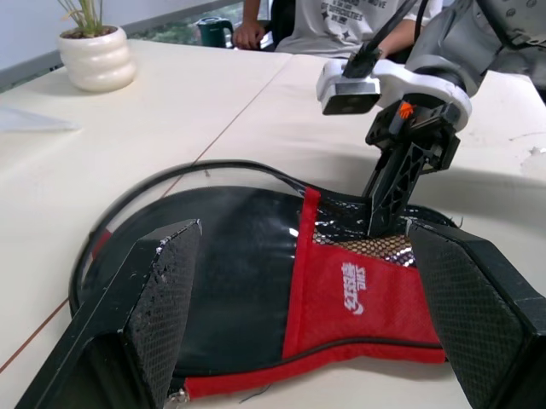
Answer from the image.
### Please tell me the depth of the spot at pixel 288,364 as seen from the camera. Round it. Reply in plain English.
The estimated depth of the spot at pixel 288,364 from the camera is 19cm.

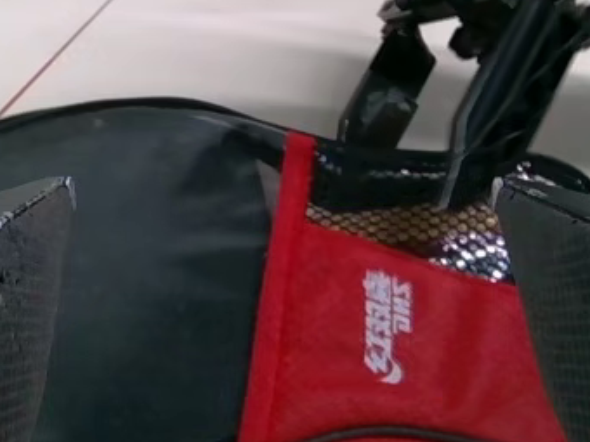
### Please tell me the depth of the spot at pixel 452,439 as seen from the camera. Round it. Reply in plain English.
The estimated depth of the spot at pixel 452,439 from the camera is 20cm.

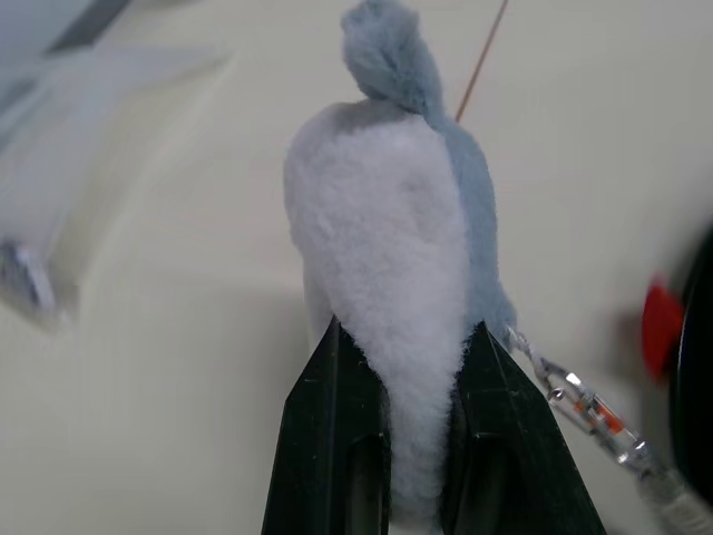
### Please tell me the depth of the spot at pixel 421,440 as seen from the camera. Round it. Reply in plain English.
The estimated depth of the spot at pixel 421,440 from the camera is 6cm.

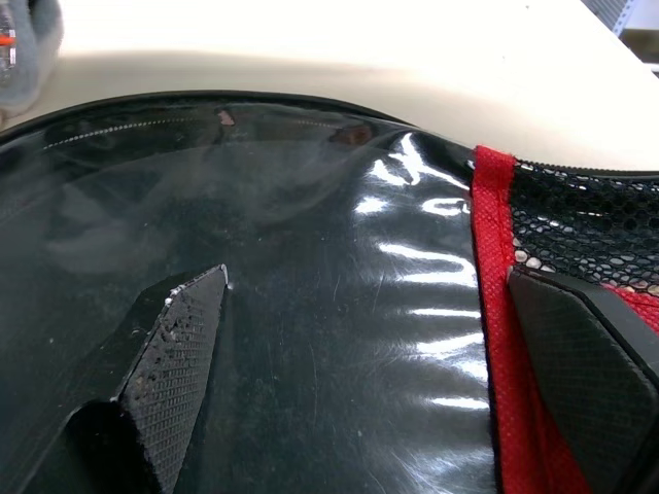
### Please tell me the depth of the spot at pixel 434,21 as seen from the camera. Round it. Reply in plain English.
The estimated depth of the spot at pixel 434,21 from the camera is 25cm.

